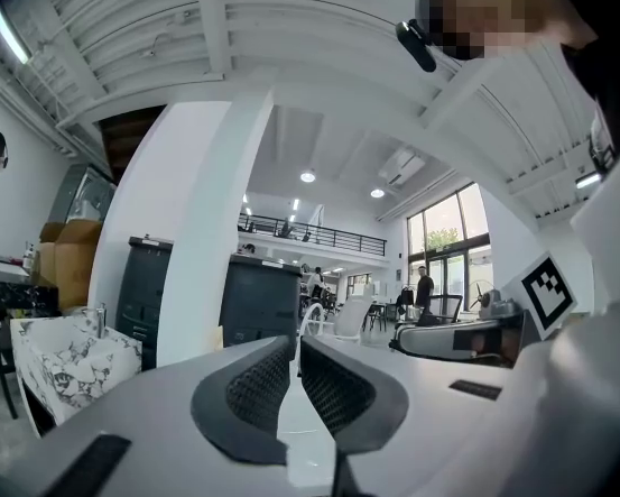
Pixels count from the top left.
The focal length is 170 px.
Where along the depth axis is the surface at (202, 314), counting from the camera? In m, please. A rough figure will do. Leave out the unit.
0.6
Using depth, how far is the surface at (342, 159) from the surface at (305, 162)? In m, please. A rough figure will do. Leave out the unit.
1.4
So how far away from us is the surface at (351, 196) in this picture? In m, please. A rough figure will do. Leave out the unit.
7.3
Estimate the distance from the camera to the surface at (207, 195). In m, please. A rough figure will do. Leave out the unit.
0.7
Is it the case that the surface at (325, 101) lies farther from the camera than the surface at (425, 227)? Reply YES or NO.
NO
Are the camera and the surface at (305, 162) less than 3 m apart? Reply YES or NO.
NO
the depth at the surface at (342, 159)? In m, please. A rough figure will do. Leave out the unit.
5.8
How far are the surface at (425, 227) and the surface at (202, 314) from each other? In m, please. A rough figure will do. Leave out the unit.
7.5
